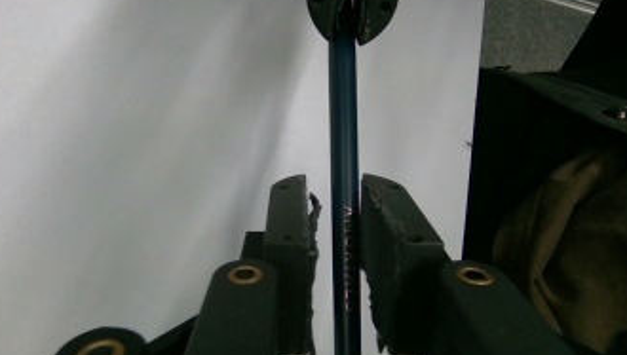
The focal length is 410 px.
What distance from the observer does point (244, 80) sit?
188 mm

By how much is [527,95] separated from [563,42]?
3.293ft

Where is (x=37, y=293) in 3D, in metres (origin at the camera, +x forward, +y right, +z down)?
(0.139, -0.096, 0.040)

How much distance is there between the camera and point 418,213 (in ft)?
0.28

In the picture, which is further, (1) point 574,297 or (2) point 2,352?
(1) point 574,297

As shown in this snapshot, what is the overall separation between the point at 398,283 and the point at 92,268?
118 millimetres

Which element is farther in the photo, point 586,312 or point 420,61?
point 586,312

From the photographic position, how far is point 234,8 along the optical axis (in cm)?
20.6

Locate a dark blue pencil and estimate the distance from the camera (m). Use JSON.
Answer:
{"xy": [344, 242], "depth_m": 0.105}

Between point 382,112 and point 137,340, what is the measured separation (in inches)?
6.10

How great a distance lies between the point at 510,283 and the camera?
0.226ft

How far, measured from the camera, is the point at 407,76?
0.663 ft

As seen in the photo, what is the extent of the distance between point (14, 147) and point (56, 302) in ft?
0.22

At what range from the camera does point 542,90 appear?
13.06 inches

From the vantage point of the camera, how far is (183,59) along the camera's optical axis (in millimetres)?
188

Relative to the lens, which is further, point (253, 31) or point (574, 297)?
point (574, 297)

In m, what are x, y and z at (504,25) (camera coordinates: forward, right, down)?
(1.147, 0.521, -0.415)

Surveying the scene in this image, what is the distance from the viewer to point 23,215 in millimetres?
149
